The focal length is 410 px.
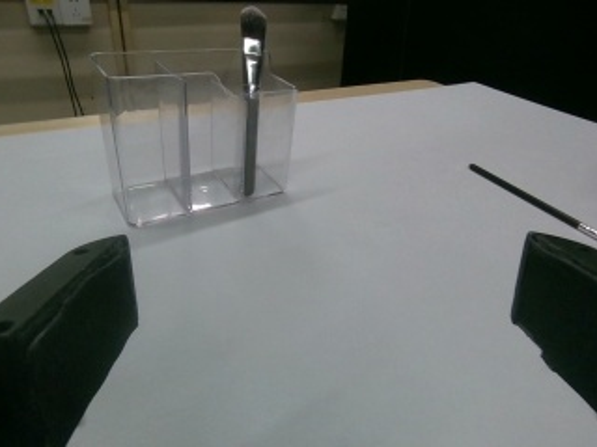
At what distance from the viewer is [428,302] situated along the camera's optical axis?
24.5cm

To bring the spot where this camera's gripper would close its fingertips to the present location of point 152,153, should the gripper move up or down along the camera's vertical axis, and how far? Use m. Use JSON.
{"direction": "up", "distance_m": 0.051}

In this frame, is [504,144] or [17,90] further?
[17,90]

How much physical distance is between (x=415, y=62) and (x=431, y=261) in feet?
4.516

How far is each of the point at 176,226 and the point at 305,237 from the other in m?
0.090

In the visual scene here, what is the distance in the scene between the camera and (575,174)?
16.79 inches

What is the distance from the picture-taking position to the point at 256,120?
27.9 centimetres

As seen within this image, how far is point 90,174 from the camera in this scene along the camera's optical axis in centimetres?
32.6

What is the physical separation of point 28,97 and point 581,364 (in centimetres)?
152.1

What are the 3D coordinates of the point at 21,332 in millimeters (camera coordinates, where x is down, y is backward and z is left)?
(16, -56, 40)

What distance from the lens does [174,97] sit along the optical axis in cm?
23.8

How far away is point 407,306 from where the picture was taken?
240 millimetres

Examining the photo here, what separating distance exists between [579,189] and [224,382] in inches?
15.17

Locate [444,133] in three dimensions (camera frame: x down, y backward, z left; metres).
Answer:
(-0.109, -0.491, -0.175)

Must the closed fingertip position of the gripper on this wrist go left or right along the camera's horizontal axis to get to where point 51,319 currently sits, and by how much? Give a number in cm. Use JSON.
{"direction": "left", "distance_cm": 4.4}

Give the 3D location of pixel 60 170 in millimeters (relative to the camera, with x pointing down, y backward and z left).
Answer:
(-44, -325, 196)

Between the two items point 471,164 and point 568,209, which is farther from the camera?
point 471,164

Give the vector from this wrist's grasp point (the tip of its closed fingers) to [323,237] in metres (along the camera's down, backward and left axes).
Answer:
(0.002, -0.175, -0.012)

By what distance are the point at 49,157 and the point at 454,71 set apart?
1.290m

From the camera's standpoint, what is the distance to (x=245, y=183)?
0.303 metres

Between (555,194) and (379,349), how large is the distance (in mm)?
275

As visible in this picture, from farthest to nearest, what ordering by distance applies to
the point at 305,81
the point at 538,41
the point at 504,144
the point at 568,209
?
the point at 305,81
the point at 538,41
the point at 504,144
the point at 568,209

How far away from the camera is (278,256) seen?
0.872ft

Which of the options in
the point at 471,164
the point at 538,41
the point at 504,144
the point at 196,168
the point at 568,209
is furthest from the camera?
the point at 538,41

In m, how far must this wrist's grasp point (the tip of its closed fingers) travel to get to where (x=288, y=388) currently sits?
0.101

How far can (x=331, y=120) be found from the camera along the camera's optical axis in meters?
0.491

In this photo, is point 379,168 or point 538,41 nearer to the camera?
point 379,168
